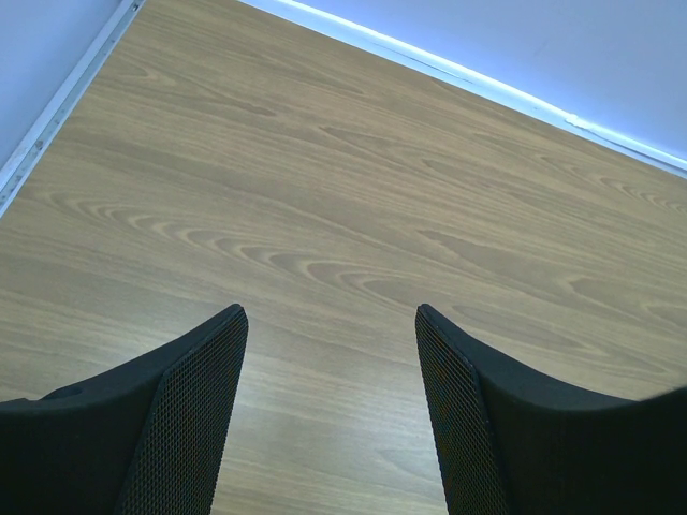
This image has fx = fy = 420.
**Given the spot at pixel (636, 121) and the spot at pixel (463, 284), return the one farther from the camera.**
Comparing how far the spot at pixel (636, 121) and the spot at pixel (463, 284) are from the camera, the farther is the spot at pixel (636, 121).

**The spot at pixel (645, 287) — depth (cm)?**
From the lens, the spot at pixel (645, 287) is about 50.5 cm away.

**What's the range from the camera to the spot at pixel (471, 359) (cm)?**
Relative to the camera, the spot at pixel (471, 359) sits at a depth of 9.3 cm.

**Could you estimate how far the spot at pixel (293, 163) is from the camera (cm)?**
From the lens, the spot at pixel (293, 163) is about 43.6 cm away.

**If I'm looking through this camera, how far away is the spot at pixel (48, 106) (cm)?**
The camera's distance to the spot at pixel (48, 106) comes out to 40.1 cm.

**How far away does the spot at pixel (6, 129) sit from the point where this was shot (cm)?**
In this image, the depth of the spot at pixel (6, 129) is roughly 38.2 cm.

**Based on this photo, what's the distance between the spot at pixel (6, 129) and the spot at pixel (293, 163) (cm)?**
Straight-line distance, the spot at pixel (6, 129) to the spot at pixel (293, 163): 26.4 cm.

